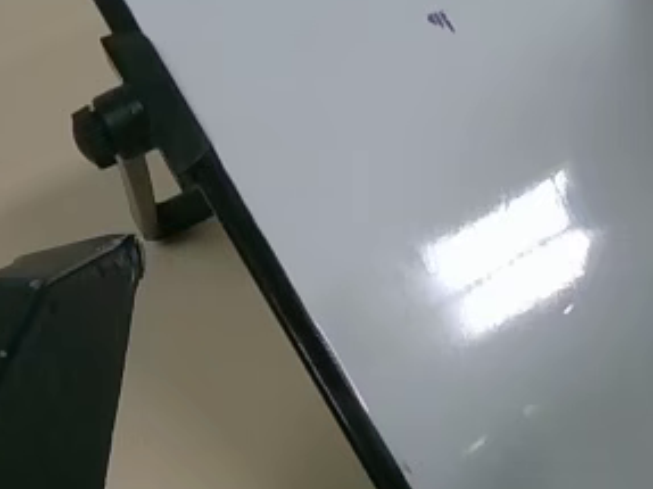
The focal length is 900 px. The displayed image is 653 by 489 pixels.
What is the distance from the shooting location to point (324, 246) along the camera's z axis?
0.509 feet

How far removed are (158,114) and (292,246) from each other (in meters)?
0.036

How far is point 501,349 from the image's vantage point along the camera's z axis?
0.150 m

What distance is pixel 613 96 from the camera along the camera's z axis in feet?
0.544

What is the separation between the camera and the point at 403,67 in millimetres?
167

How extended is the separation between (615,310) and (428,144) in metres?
0.044

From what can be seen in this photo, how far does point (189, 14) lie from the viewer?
16.9cm

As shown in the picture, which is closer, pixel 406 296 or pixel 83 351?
pixel 83 351

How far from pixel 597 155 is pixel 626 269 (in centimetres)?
2.2

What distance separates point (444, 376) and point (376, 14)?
0.070 metres

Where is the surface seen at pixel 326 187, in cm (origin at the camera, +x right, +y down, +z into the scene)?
(0.0, -1.0, 15.9)

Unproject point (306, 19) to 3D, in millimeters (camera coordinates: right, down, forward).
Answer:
(-4, -43, 169)

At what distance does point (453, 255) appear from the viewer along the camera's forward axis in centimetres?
15.5

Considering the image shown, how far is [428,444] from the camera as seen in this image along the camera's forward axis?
5.71 inches

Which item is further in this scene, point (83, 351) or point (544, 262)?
point (544, 262)

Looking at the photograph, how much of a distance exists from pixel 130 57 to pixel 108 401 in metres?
0.058

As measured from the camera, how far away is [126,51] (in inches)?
5.24

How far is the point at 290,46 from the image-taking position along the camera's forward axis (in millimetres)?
167

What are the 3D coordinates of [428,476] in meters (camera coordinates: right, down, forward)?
(0.016, 0.037, 0.144)

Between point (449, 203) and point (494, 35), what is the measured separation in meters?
0.037
